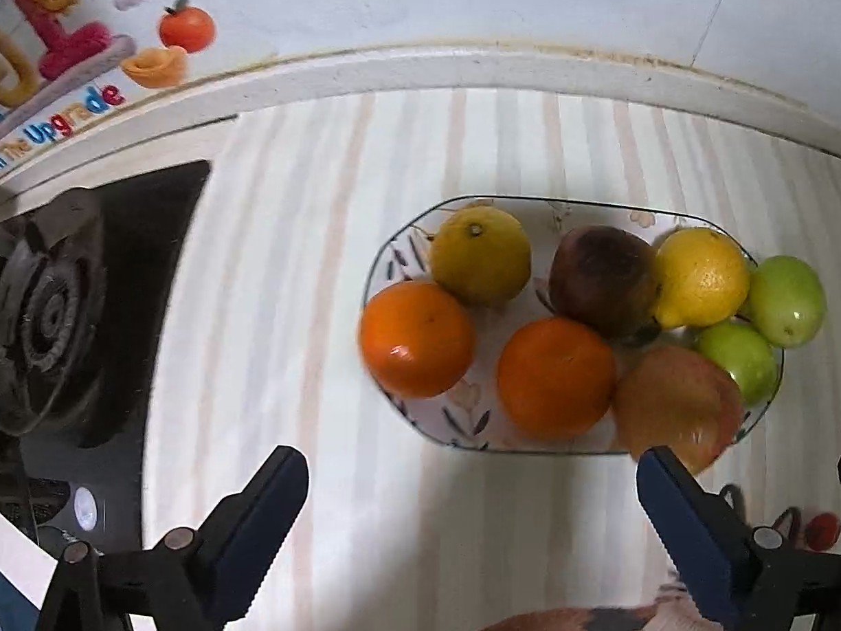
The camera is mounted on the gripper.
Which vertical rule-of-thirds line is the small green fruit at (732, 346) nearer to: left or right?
right

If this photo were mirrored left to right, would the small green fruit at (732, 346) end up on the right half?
no

